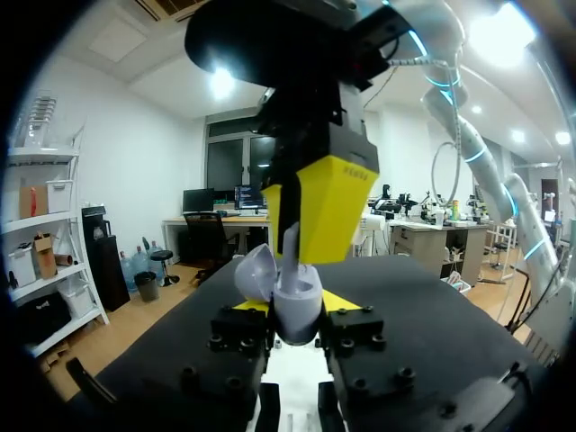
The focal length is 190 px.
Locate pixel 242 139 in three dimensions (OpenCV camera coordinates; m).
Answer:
(-0.938, -1.410, 2.993)

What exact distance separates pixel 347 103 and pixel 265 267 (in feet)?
0.293

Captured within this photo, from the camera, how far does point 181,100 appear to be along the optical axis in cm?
198.6

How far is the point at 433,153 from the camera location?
235.2 cm

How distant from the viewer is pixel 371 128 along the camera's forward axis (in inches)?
102.78

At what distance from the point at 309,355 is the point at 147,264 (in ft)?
7.488

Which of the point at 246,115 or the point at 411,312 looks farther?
the point at 246,115

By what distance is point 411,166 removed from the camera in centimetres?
237.8

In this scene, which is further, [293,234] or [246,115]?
[246,115]

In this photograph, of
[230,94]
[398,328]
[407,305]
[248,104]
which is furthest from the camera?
[248,104]

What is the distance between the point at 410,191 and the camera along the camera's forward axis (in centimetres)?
242.7

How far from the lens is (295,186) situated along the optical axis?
8.9cm

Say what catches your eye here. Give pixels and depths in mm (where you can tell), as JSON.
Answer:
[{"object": "slim pale earbud", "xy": [290, 245]}, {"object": "lid", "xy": [256, 269]}, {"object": "earbud case", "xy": [297, 295], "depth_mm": 84}]

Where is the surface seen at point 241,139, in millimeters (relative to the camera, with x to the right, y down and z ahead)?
(-954, -1396, 2998)

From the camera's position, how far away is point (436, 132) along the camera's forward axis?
229.0 centimetres

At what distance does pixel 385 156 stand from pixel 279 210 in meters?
2.977

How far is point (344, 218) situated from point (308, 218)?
13mm

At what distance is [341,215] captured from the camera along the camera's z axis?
65 mm
